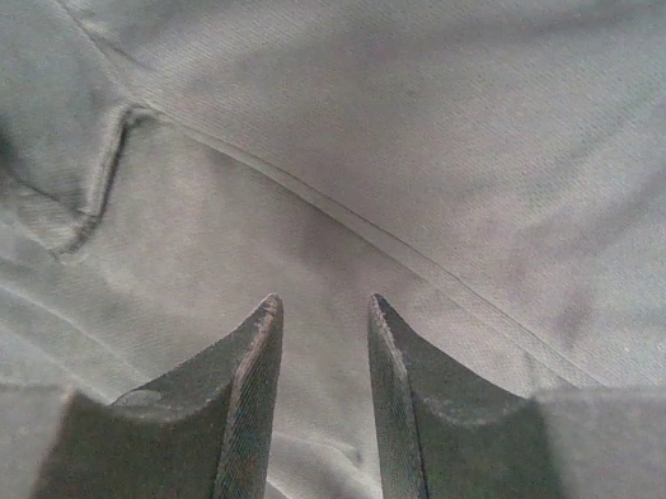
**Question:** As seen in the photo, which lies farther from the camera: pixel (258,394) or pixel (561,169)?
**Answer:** Pixel (561,169).

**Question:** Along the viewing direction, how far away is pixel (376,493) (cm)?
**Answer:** About 23.5 centimetres.

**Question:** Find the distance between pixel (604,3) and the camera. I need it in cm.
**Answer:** About 11.8 centimetres.

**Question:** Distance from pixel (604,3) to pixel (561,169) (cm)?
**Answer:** About 4.3 centimetres.

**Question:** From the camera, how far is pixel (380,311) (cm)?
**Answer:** About 12.9 centimetres.

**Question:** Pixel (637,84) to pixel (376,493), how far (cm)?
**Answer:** About 20.0 centimetres.

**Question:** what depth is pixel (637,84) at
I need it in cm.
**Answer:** About 12.6 centimetres.

